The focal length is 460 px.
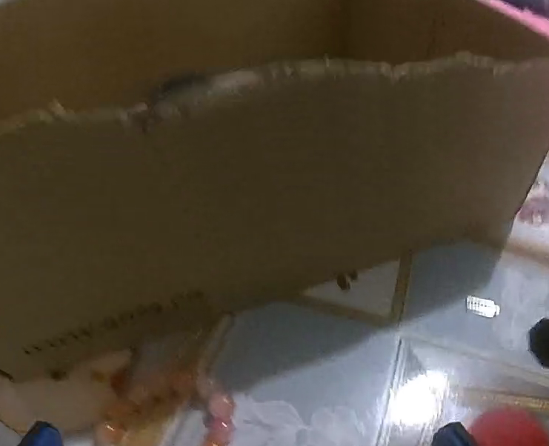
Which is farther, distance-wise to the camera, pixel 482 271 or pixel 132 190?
pixel 482 271

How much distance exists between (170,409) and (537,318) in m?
0.19

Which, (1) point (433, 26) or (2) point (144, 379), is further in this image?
(1) point (433, 26)

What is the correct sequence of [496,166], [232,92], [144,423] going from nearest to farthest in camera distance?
[232,92]
[144,423]
[496,166]

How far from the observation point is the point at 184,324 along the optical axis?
0.623 ft

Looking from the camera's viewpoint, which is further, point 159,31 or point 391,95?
point 159,31

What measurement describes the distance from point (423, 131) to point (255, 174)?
71mm

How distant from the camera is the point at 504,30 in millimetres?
232

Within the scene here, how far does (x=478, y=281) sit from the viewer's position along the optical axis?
0.23 meters

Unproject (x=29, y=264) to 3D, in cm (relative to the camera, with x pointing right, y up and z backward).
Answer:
(-7.9, -1.1, -13.2)

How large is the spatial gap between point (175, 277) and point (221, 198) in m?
0.04

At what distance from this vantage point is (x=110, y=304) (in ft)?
0.53

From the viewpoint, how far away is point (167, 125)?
123 mm

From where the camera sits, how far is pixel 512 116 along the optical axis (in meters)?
0.19

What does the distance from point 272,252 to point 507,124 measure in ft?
0.41

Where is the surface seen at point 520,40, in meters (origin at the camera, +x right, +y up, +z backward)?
(0.143, 0.113, -0.224)

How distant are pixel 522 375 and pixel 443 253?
80 mm

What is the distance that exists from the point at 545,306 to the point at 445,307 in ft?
0.21

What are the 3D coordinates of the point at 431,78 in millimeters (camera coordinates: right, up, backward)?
(56, 54, -153)

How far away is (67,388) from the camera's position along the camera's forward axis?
16.8 cm

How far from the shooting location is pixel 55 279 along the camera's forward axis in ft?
0.46

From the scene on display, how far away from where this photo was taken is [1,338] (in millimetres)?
146

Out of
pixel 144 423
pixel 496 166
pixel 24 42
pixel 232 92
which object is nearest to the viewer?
pixel 232 92
